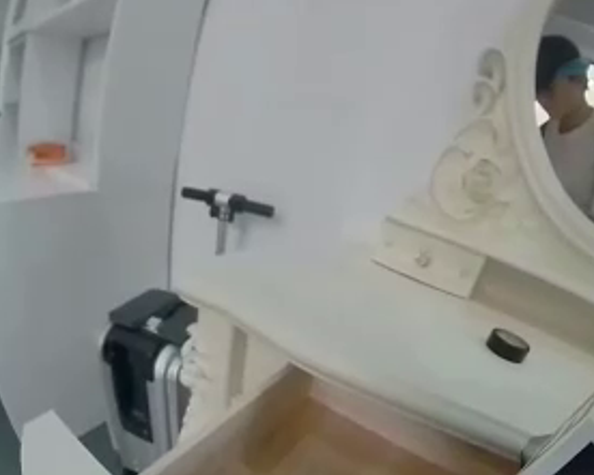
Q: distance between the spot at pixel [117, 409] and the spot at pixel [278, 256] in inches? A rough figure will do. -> 20
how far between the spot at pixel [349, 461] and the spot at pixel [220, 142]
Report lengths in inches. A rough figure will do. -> 32
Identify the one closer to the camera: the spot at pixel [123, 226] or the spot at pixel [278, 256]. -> spot at pixel [278, 256]
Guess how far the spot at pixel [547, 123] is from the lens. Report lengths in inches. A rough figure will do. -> 19
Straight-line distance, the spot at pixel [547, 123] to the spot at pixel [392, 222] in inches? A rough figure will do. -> 13
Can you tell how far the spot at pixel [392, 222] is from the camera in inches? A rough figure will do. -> 20
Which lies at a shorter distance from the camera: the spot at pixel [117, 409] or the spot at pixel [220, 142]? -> spot at pixel [117, 409]
